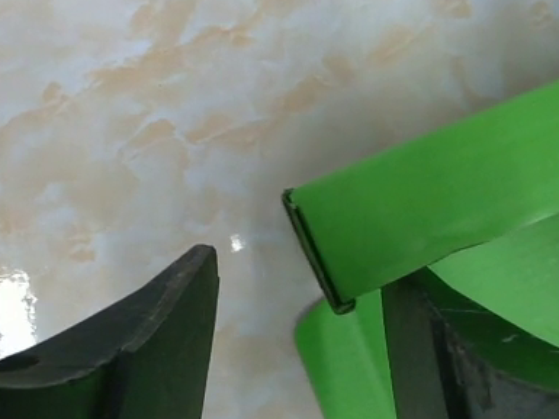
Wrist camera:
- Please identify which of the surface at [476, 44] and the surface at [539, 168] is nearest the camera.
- The surface at [539, 168] is the nearer one.
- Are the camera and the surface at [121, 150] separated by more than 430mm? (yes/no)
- No
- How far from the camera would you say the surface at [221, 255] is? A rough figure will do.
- 184mm or so.
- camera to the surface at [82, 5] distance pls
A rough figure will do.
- 185mm.
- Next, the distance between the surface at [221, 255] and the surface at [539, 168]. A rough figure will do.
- Around 106mm, point to point.
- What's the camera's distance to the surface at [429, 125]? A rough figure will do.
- The surface at [429, 125] sits about 187mm away.
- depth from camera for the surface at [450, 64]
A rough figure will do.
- The depth is 188mm.
